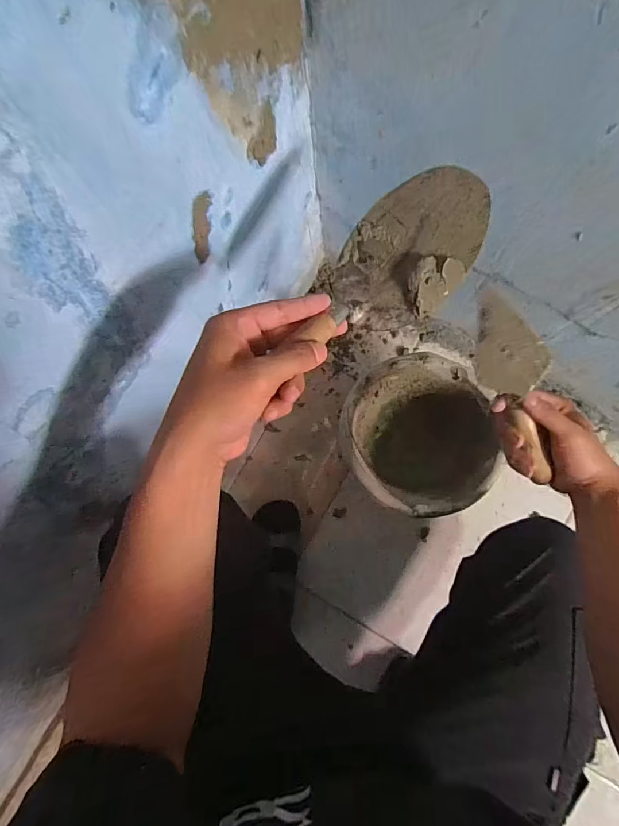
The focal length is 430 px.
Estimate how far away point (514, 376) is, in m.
0.395
